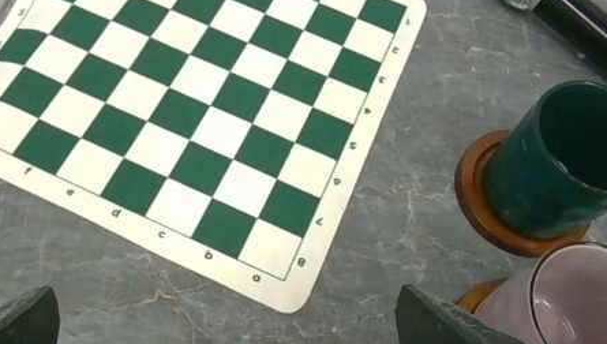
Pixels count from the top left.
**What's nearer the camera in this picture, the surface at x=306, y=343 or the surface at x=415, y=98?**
surface at x=306, y=343

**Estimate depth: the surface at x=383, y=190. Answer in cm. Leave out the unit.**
47.1

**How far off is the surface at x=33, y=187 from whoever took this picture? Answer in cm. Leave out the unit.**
41.0

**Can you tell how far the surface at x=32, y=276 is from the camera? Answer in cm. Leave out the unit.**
38.0

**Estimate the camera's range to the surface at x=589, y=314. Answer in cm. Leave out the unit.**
40.6

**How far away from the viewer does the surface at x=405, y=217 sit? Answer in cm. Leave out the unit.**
46.3

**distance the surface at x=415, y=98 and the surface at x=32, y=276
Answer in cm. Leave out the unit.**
33.8

